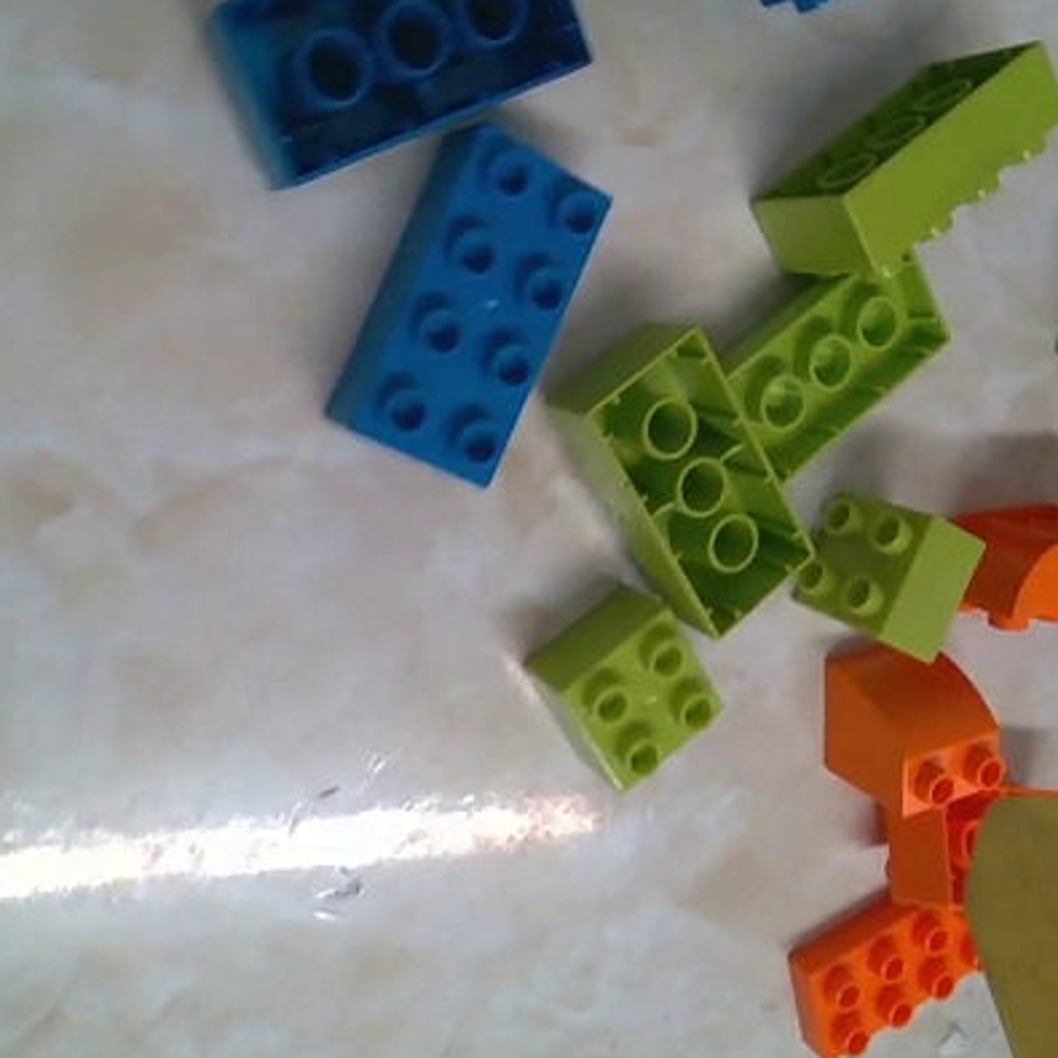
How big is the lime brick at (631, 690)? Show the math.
Physical size ≈ 3.6 cm
Endpoints: (578, 622), (678, 748)
Apparent size = √((678 − 578)² + (748 − 622)²) = 161 px
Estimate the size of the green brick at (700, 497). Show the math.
Physical size ≈ 6.7 cm
Endpoints: (613, 352), (762, 600)
Apparent size = √((762 − 613)² + (600 − 352)²) = 289 px
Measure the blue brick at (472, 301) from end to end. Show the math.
Physical size ≈ 6.2 cm
Endpoints: (405, 454), (539, 153)
Apparent size = √((539 − 405)² + (454 − 153)²) = 329 px
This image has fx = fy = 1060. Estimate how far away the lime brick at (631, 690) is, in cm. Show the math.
Depth = focal length × physical size ÷ apparent size = 1060 × 3.6 ÷ 161 = 23.7 cm
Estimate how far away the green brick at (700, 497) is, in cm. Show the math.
Depth = focal length × physical size ÷ apparent size = 1060 × 6.7 ÷ 289 = 24.6 cm
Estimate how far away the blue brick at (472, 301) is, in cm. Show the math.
Depth = focal length × physical size ÷ apparent size = 1060 × 6.2 ÷ 329 = 20.0 cm
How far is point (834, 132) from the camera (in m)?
0.249
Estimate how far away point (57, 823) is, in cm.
20.7
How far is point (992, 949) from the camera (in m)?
0.091
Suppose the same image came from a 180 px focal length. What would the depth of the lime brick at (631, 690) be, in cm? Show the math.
Depth = focal length × physical size ÷ apparent size = 180 × 3.6 ÷ 161 = 4.0 cm
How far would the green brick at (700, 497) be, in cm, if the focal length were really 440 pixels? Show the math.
Depth = focal length × physical size ÷ apparent size = 440 × 6.7 ÷ 289 = 10.2 cm
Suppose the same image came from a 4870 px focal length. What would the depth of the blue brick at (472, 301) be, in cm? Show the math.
Depth = focal length × physical size ÷ apparent size = 4870 × 6.2 ÷ 329 = 91.8 cm
